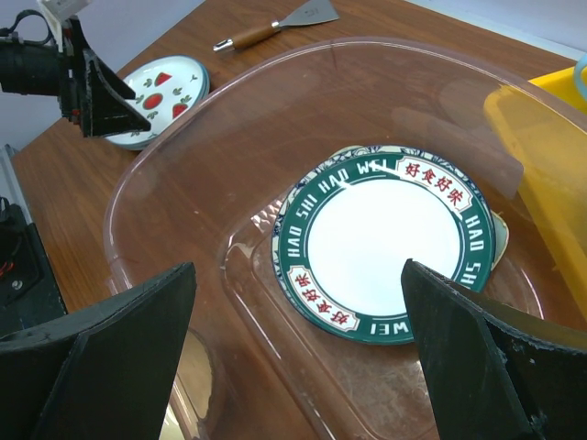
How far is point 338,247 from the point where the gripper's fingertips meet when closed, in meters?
0.22

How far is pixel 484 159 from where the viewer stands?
1.079ft

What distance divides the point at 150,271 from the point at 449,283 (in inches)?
10.93

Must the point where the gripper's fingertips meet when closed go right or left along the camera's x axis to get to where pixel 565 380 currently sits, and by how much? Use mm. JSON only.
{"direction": "right", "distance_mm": 44}

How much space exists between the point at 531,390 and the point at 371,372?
306 millimetres

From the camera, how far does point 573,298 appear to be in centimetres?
31.1

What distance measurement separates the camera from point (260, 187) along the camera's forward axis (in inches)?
18.46

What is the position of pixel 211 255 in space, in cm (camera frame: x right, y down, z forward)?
(-11.6, 3.8, 46.8)

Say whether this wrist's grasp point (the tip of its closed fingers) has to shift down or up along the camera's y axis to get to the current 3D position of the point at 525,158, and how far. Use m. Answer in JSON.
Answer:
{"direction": "up", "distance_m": 0.073}

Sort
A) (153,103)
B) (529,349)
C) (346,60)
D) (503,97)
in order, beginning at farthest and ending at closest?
(153,103) → (346,60) → (503,97) → (529,349)

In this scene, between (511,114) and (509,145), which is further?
(509,145)

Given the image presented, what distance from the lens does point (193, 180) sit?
39.4 centimetres

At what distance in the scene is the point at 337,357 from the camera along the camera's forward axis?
1.194 ft

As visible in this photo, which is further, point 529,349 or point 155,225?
point 155,225

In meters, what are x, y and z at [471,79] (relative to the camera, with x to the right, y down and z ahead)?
(0.136, -0.116, 0.283)

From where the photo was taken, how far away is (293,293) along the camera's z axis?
33.9 cm

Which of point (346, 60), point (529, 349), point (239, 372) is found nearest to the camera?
point (529, 349)

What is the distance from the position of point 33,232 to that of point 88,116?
29.9 cm

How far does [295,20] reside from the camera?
633 millimetres

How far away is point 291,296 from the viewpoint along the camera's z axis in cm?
33.9

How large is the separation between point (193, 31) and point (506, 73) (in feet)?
2.17

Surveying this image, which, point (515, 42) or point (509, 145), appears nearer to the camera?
point (509, 145)

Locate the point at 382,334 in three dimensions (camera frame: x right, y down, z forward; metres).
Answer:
(0.069, 0.092, 0.305)

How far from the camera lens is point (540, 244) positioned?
1.083 ft

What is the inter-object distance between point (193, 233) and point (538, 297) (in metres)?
0.37

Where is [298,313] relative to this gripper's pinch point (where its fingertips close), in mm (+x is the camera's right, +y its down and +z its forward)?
(-1, 79, 247)

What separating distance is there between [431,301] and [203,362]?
11.11 inches
